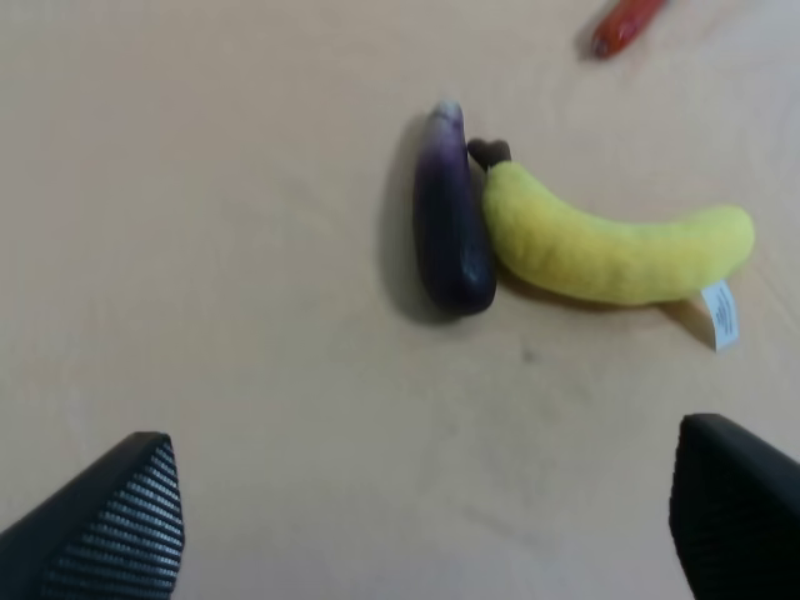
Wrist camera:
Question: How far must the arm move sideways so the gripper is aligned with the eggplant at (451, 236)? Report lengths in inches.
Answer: 1.1 to the right

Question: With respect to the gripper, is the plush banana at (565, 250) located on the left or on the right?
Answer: right

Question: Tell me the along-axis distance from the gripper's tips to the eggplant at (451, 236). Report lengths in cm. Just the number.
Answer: 30.3

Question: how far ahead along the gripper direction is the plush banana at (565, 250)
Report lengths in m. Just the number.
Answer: 0.299

